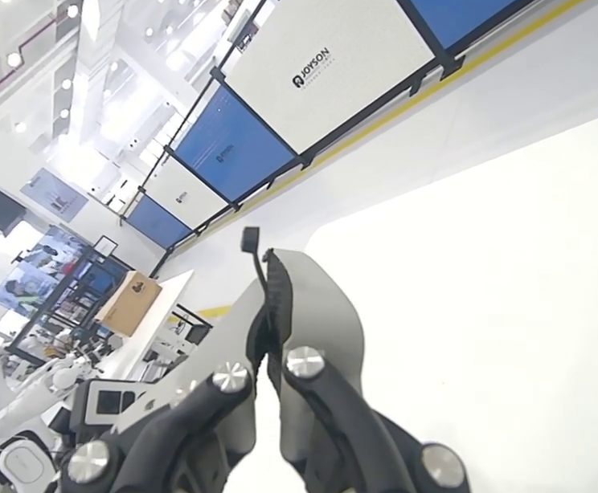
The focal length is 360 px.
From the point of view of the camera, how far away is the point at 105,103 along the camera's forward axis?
5277mm

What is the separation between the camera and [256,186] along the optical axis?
12.381 ft

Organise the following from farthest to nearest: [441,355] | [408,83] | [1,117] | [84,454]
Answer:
1. [1,117]
2. [408,83]
3. [441,355]
4. [84,454]

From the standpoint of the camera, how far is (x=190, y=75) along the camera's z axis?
5269mm

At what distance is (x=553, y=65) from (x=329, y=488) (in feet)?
6.850

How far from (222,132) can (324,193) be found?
4.354ft

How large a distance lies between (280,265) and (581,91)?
1.799 metres

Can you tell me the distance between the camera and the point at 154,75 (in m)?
5.209

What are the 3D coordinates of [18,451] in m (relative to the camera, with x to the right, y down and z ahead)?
(-0.801, 0.590, 0.964)

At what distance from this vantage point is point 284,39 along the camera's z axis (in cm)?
254.7

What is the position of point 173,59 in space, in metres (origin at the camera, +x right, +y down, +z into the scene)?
(-1.790, -2.618, 5.266)

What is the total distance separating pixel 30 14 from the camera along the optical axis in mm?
4051

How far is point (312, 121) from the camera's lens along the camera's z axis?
2964mm

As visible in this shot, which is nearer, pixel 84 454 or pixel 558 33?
pixel 84 454

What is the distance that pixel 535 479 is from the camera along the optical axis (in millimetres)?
233

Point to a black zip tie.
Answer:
[251, 240]

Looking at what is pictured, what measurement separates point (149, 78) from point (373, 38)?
3994mm

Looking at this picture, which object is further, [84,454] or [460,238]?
[460,238]
